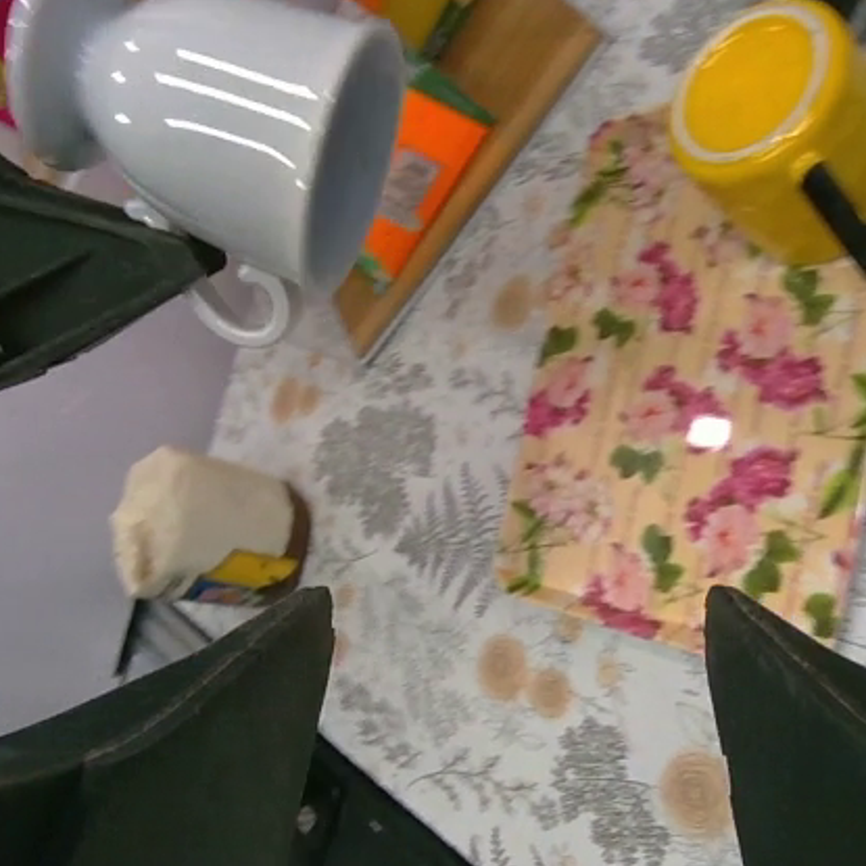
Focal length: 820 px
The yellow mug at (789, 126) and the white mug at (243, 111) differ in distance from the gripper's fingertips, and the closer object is the white mug.
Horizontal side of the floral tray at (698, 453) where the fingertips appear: left
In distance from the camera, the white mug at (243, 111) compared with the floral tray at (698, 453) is closer.
